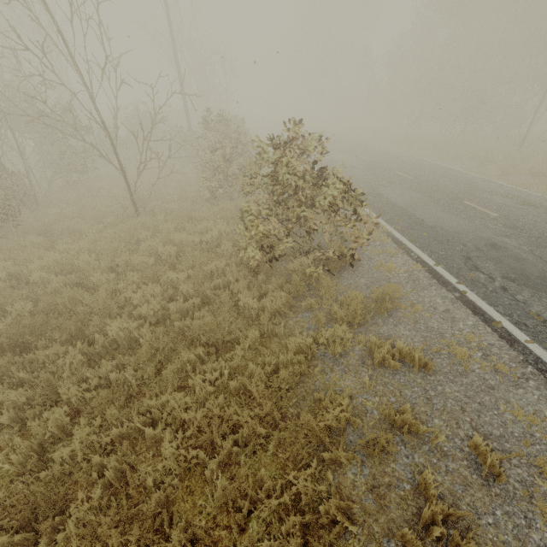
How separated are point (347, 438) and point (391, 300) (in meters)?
2.84

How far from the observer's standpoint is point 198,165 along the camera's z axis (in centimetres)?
1416

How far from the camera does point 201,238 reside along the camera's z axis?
28.1 ft

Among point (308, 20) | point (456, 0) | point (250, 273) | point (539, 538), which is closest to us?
point (539, 538)

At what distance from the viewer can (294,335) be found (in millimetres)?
5285

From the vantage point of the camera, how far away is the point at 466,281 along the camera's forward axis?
6105mm

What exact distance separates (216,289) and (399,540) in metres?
5.20

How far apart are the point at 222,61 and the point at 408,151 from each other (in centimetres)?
2141

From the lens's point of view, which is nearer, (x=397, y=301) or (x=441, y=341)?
(x=441, y=341)

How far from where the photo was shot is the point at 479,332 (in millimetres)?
4996

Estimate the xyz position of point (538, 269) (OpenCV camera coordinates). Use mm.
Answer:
(6049, -88, 6254)

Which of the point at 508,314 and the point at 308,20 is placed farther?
the point at 308,20

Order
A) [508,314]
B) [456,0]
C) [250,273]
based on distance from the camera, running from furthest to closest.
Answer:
[456,0] > [250,273] > [508,314]

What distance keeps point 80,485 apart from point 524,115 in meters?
31.6

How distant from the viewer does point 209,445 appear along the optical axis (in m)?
3.73

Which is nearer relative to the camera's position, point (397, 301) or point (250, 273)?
point (397, 301)

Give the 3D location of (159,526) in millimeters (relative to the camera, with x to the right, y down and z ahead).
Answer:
(-1231, 2734, 2951)

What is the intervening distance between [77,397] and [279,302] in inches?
145

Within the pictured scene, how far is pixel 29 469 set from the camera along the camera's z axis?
355cm

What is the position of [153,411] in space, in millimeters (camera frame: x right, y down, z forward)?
(-1756, 2019, 4000)

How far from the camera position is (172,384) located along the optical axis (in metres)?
4.35

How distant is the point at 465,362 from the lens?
14.7 ft

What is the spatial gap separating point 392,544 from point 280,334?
10.4 ft
